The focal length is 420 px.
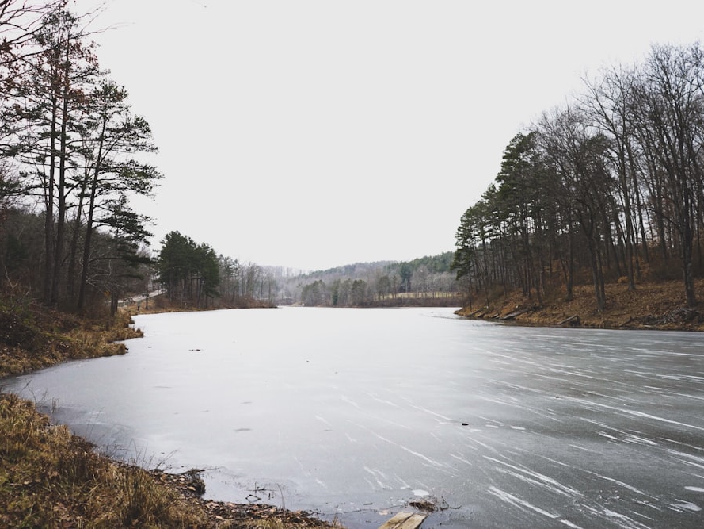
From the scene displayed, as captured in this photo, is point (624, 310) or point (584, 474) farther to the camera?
point (624, 310)

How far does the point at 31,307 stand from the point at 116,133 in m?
9.37

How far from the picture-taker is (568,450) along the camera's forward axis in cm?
465

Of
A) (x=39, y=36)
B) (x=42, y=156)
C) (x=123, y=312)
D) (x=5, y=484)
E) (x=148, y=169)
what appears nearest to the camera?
(x=5, y=484)

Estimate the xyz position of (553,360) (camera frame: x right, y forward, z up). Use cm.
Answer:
(558, 1162, -266)

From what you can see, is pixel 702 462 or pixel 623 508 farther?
pixel 702 462

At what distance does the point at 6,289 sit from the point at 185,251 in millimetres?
58774

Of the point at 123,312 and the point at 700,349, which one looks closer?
the point at 700,349

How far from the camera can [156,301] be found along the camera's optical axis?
74053 mm

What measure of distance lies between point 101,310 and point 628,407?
76.2 feet

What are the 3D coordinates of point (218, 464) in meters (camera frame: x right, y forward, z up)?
(-1.42, 4.49, -2.13)

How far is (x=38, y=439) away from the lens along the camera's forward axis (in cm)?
416

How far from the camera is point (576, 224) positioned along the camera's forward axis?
32.0 m

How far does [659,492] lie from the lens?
11.6 ft

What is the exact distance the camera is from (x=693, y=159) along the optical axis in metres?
20.4

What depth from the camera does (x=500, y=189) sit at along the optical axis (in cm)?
3703

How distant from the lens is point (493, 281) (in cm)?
5079

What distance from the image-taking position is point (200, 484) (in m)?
3.83

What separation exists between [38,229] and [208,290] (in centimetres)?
4534

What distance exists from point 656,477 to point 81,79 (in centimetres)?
1739

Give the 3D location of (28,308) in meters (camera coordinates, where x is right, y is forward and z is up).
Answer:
(-9.57, 12.50, -1.31)

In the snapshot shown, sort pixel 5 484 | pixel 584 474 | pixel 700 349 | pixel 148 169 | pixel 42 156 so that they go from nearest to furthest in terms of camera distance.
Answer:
pixel 5 484 → pixel 584 474 → pixel 42 156 → pixel 700 349 → pixel 148 169

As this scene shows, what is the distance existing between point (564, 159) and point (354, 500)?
27.0 m
